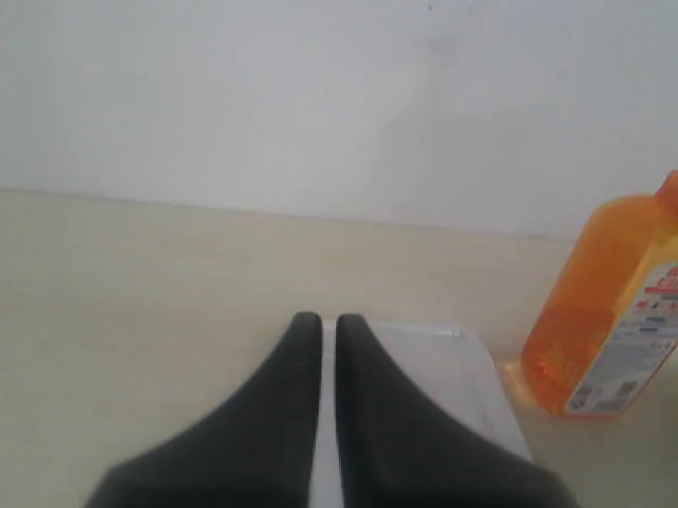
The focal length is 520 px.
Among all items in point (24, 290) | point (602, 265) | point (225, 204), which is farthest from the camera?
point (225, 204)

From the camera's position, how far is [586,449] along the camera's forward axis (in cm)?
45.1

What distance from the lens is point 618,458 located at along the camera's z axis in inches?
17.59

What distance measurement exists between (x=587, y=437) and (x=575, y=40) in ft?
1.302

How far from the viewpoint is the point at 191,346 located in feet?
1.596

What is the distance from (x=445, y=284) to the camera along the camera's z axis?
2.013ft

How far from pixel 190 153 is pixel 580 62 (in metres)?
0.451

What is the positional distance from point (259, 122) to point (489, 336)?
0.347 meters

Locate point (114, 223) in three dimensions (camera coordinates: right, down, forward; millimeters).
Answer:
(-263, -8, 623)

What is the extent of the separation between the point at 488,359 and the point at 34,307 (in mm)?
442

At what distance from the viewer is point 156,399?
43.7 centimetres

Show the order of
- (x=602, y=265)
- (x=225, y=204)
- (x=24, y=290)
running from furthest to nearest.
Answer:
(x=225, y=204) > (x=24, y=290) > (x=602, y=265)

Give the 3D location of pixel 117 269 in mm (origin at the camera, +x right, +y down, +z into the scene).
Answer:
(-234, 41, 558)

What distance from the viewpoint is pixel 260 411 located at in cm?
8.1

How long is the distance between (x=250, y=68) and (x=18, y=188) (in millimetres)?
329

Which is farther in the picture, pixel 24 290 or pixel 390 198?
pixel 390 198

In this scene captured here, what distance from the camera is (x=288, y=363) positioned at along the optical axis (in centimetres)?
10.2

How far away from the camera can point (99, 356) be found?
465mm

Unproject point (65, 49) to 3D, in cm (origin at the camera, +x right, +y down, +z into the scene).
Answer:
(-28.0, -18.7, 54.2)

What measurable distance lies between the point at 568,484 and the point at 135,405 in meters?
0.356

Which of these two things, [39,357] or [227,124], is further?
[227,124]

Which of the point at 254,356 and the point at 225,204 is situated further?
the point at 225,204

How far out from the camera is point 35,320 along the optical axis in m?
0.489
